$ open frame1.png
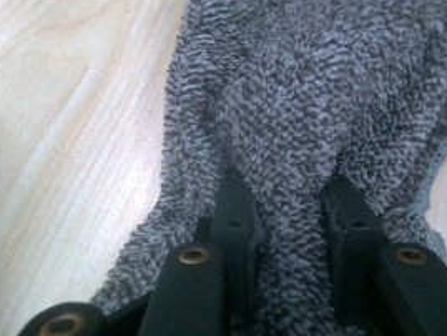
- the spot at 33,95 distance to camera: 5.2 in
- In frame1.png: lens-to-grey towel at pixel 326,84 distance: 3.5 in
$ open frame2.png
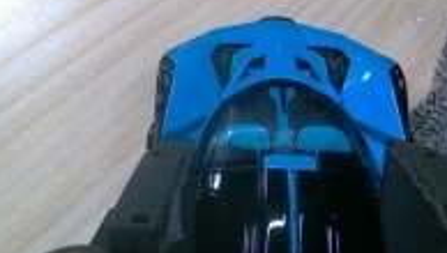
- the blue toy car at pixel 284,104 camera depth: 4.5 in
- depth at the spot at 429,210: 2.9 in
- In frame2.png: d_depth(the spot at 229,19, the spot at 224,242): 3.5 in
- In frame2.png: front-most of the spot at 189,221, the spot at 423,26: the spot at 189,221
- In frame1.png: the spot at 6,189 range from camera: 4.7 in
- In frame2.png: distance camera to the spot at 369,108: 4.5 in
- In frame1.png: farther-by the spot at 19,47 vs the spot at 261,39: 1.5 in
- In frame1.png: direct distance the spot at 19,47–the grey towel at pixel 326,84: 4.5 in
